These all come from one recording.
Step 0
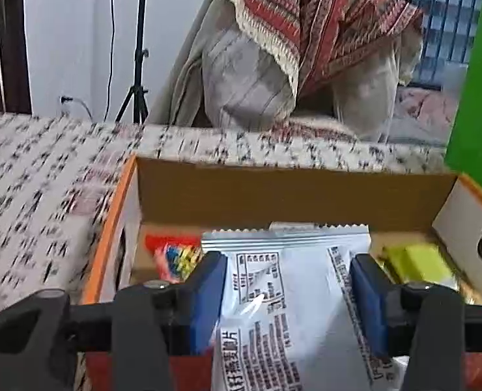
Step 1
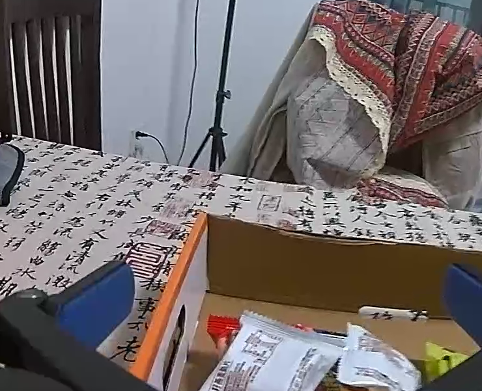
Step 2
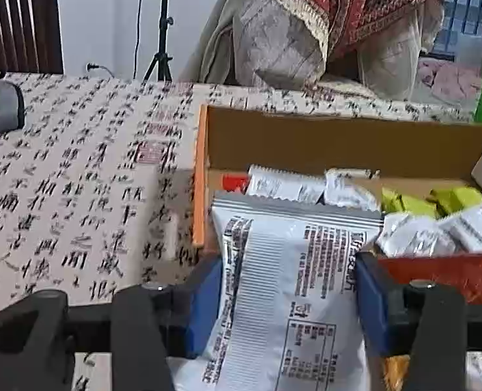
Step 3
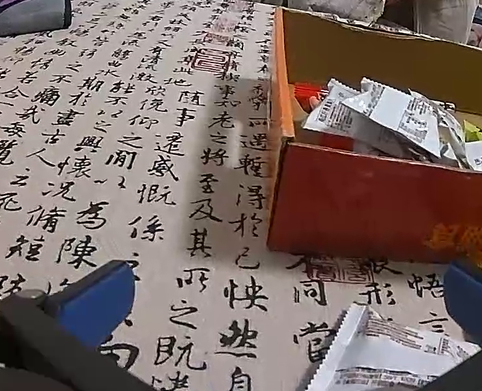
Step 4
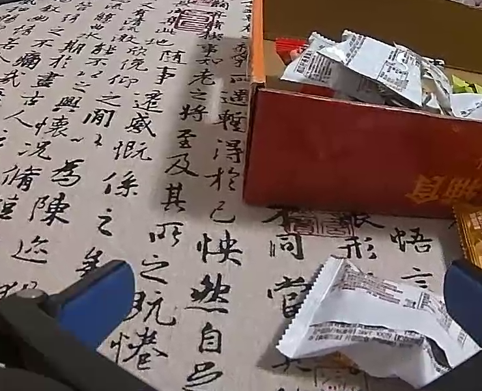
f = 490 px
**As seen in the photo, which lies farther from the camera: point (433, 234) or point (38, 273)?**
point (433, 234)

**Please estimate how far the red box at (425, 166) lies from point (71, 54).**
11.4 in

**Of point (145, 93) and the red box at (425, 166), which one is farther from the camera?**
point (145, 93)

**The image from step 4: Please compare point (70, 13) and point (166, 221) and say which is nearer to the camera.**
point (166, 221)

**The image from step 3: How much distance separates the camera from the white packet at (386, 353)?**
7.7 in

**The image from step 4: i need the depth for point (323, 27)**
16.4 in

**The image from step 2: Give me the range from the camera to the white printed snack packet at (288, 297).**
6.0 in

